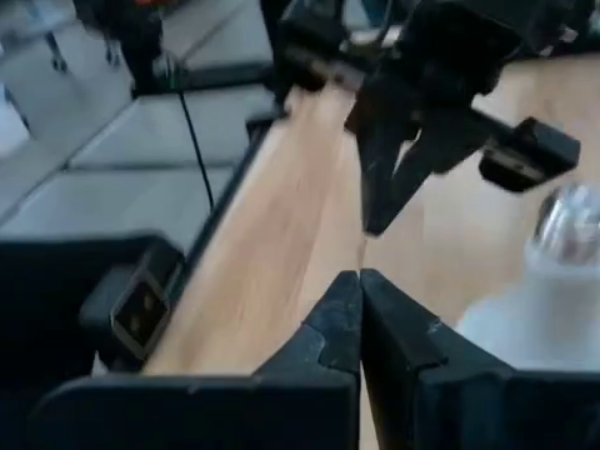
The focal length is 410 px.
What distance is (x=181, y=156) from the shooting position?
2161 millimetres

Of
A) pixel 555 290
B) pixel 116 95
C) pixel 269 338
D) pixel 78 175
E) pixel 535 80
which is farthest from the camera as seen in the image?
pixel 116 95

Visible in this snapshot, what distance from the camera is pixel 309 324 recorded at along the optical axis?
73 millimetres

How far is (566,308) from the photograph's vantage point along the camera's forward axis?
15.7cm

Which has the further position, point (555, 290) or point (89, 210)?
point (89, 210)

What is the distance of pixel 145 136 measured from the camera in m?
2.442

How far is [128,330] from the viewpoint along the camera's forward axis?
26.6cm

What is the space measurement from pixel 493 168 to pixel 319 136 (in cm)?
23.0

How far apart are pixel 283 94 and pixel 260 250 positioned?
0.297 metres

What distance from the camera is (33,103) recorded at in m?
2.951

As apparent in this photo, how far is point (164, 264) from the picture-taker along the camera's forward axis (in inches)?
12.14

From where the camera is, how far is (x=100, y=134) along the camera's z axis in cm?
261.2

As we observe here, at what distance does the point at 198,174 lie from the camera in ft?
6.543

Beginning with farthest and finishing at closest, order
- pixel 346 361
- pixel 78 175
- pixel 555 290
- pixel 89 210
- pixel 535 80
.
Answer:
pixel 78 175
pixel 89 210
pixel 535 80
pixel 555 290
pixel 346 361

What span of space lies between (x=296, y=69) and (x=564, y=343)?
0.666 ft

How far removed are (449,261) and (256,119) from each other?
1.058ft

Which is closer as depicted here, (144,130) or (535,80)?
(535,80)

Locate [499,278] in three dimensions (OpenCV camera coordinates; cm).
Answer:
(13.5, 3.6, 26.6)

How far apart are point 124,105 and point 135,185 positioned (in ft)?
3.738

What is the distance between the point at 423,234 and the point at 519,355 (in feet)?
0.463

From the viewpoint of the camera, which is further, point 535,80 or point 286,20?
point 535,80

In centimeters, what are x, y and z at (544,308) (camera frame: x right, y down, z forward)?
(10.2, 3.5, 16.2)

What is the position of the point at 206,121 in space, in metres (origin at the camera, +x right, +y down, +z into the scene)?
(-0.507, -0.566, 2.242)
